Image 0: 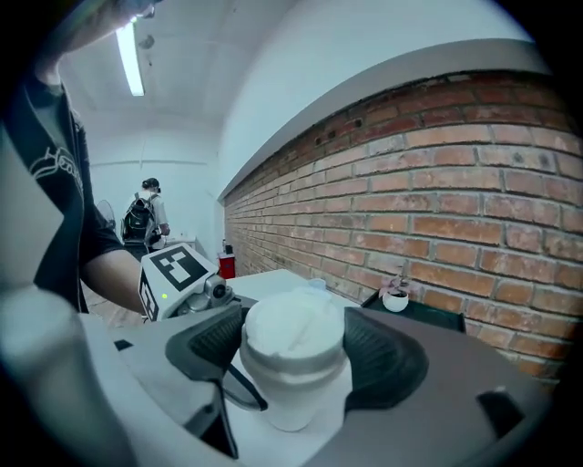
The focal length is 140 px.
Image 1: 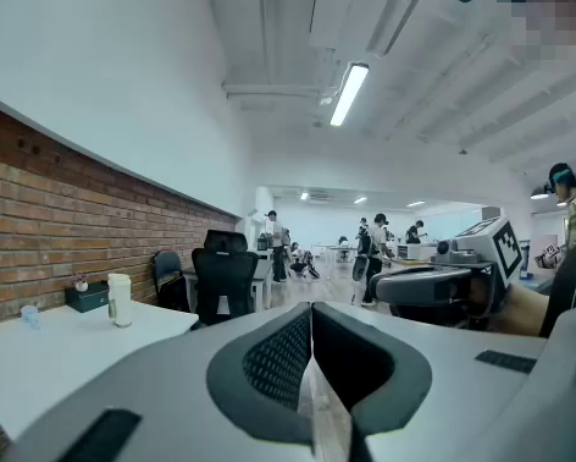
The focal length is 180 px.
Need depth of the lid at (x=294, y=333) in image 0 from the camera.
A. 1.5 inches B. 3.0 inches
B
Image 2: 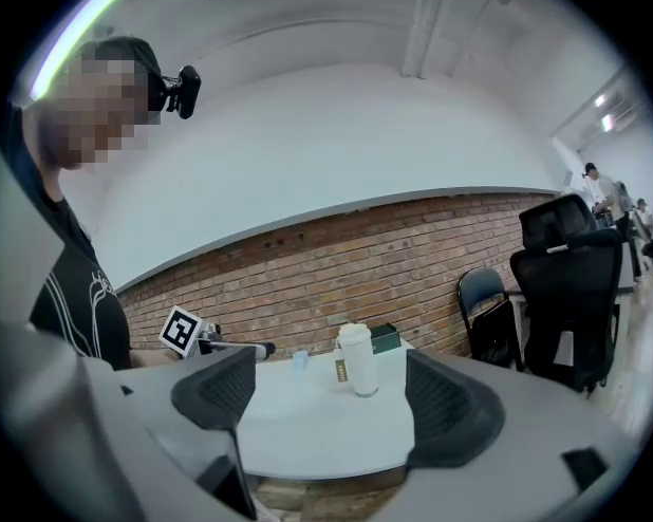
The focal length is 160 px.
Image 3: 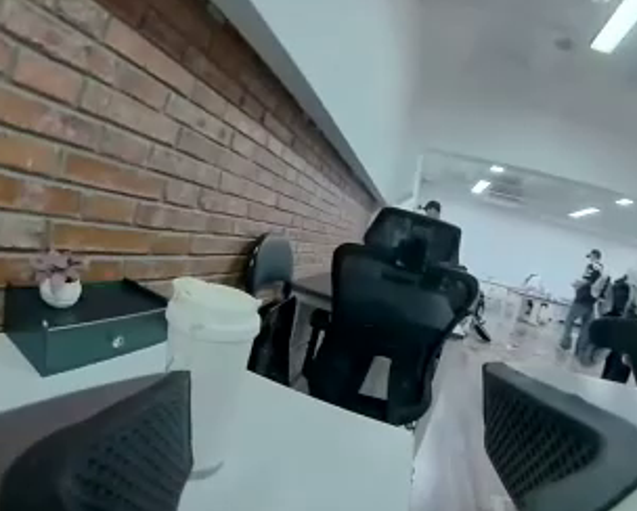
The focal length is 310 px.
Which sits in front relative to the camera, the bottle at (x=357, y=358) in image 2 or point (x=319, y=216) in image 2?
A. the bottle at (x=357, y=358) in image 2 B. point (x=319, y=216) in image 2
A
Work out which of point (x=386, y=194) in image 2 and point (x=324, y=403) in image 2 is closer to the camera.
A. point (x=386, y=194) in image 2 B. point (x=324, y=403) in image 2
B
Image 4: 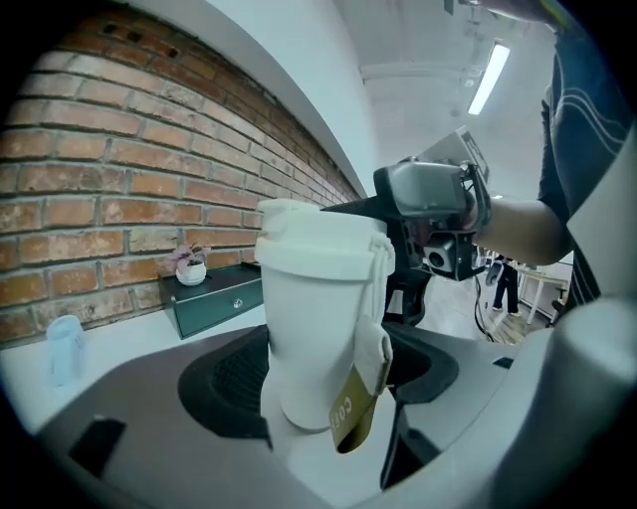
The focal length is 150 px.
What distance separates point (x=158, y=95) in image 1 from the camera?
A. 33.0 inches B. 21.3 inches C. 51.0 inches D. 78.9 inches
A
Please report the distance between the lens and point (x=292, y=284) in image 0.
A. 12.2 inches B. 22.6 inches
B
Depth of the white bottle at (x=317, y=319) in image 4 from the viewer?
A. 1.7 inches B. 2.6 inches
B
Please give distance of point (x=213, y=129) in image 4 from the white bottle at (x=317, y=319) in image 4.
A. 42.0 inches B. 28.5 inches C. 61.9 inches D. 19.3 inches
D
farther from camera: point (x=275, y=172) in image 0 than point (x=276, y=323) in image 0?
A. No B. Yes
B
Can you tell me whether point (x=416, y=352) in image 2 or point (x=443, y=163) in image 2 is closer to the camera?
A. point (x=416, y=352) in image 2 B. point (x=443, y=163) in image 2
A
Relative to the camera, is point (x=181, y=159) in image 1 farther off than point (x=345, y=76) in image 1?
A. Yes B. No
B
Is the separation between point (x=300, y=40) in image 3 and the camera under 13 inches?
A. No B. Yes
A
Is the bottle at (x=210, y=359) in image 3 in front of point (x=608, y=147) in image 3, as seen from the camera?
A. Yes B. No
A
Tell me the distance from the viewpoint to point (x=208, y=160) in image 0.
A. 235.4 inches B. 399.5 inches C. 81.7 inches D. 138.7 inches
C
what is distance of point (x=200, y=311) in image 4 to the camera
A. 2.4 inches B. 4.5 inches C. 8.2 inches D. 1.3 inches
C
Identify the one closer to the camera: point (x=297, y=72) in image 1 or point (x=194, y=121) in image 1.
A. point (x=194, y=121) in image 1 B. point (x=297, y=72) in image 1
A
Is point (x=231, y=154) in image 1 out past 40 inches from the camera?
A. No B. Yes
B
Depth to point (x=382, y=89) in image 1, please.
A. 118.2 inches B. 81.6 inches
B
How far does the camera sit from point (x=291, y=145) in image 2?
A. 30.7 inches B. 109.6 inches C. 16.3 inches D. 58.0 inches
A
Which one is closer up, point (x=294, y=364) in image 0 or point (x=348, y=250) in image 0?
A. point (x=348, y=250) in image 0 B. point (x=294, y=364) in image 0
B
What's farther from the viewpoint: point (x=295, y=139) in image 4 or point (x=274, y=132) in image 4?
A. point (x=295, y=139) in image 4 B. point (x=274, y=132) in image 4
A
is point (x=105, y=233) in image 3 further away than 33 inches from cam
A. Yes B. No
B
